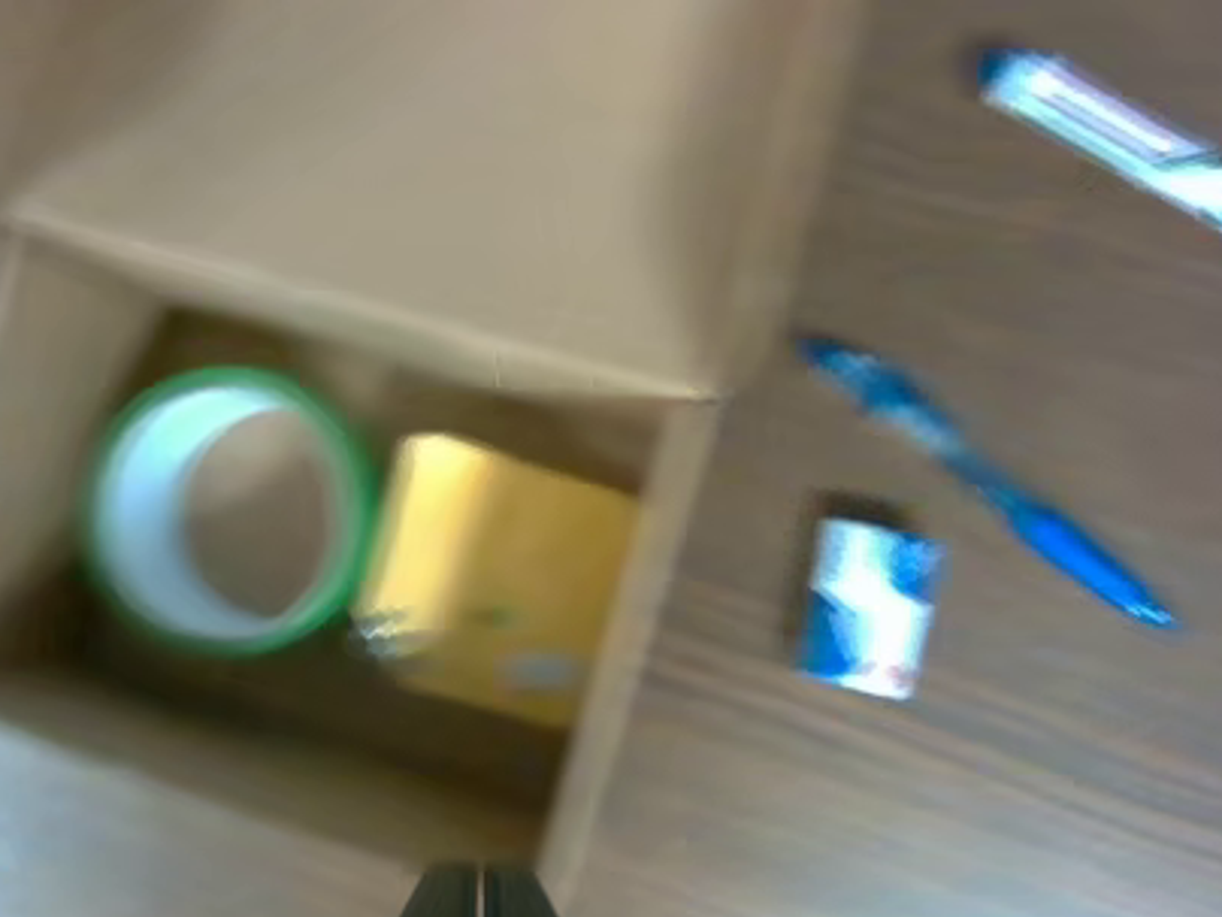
Input: Give your best guess for how wide the green tape roll at <173, 425> is. I need it in meters. Leave out the unit.
Output: 0.090
